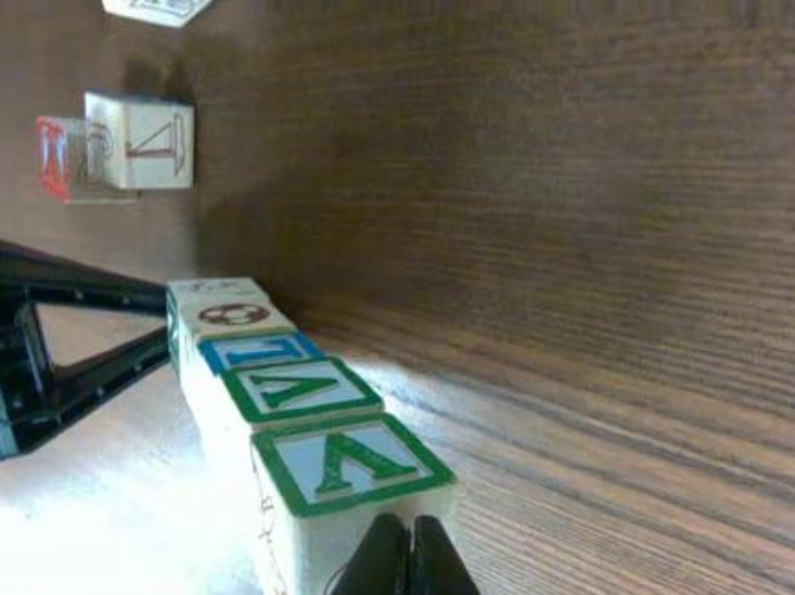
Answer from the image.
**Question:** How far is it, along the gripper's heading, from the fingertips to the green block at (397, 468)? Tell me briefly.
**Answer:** 0.6 inches.

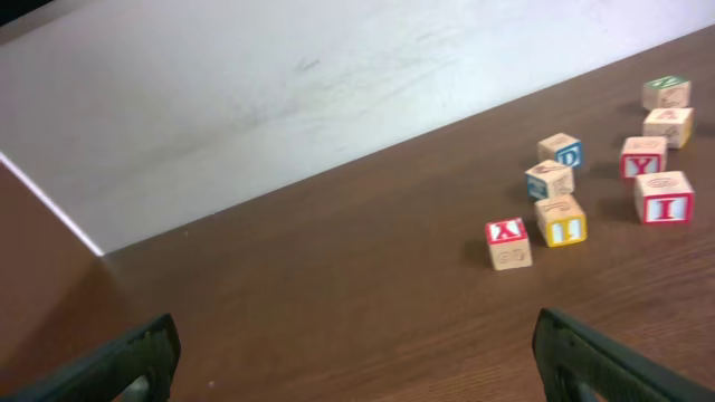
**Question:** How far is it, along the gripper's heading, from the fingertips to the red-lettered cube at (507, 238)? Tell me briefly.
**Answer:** 7.3 inches.

